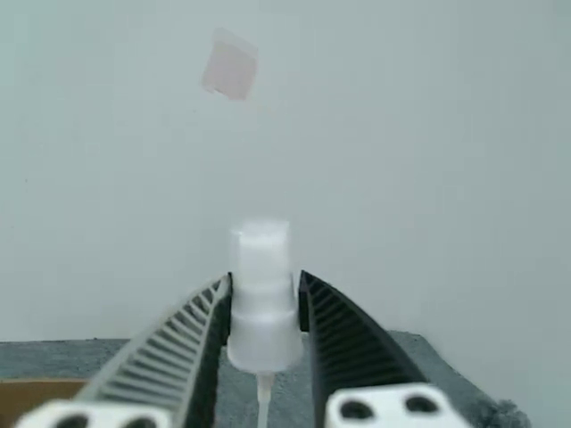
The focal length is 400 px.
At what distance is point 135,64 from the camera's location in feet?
1.369

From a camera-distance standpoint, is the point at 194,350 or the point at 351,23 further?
the point at 351,23

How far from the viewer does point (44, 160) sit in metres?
0.417

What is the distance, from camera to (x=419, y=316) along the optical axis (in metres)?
0.767

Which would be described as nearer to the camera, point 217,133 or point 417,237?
point 217,133

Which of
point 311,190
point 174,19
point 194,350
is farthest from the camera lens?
point 311,190

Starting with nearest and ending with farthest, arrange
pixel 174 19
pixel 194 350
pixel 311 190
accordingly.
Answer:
1. pixel 194 350
2. pixel 174 19
3. pixel 311 190

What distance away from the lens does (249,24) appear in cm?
45.3

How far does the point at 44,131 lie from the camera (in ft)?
1.334

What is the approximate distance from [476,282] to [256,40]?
552 millimetres

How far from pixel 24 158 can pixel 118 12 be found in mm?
173

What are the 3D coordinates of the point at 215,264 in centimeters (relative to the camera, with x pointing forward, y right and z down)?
(55.3, -9.5, 6.4)

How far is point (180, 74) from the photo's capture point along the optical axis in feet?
1.444

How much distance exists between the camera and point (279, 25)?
1.538ft

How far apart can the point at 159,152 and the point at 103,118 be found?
6.8 cm

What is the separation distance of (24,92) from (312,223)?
0.382m

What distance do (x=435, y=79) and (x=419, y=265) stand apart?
1.067 feet

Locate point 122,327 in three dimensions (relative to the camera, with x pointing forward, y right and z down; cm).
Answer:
(52.9, -21.2, 14.4)

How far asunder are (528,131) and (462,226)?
0.186 m

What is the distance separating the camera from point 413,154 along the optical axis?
24.87 inches

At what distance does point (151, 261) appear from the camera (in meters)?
0.511

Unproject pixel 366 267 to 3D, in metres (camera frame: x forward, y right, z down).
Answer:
(0.684, 0.139, 0.086)
